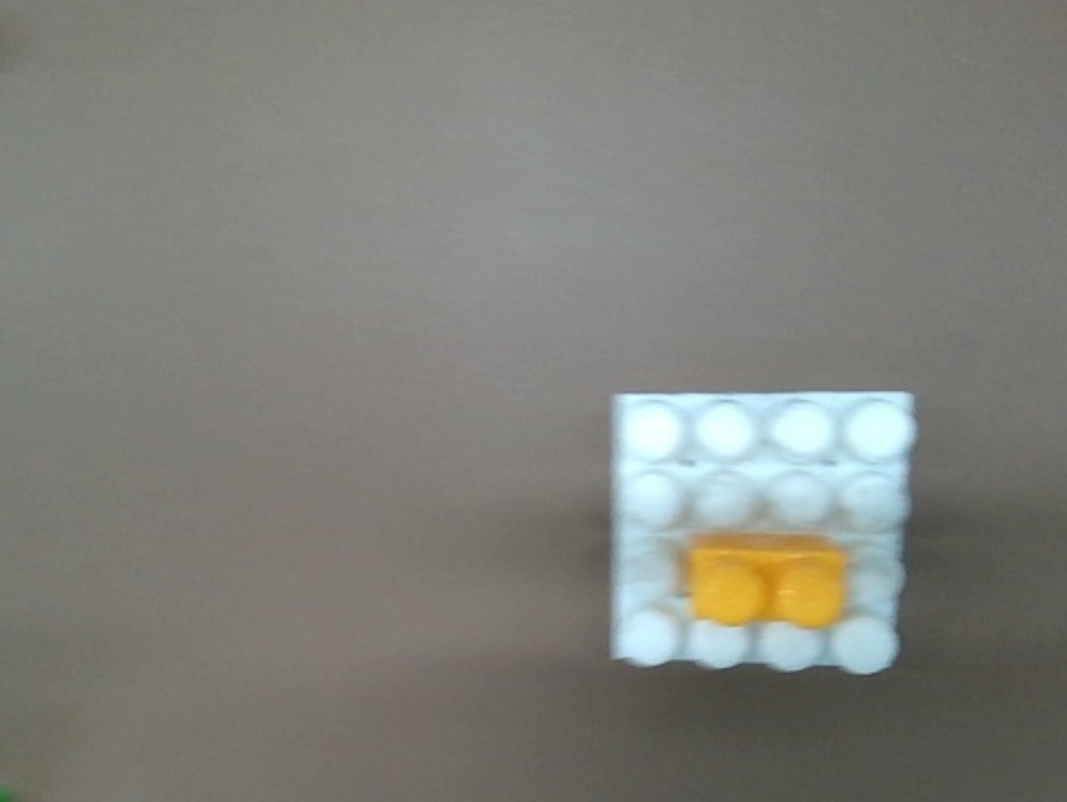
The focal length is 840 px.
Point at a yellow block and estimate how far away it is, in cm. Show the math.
Pixel: (750, 578)
Opposite edges: (690, 581), (845, 581)
Size in pixels = 845 − 690 = 155 px
Physical size ≈ 6.1 cm
Depth = focal length × physical size ÷ size in pixels = 840 × 6.1 ÷ 155 = 33.1 cm
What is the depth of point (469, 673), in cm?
42.8
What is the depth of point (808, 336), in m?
0.37
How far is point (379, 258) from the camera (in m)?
0.39
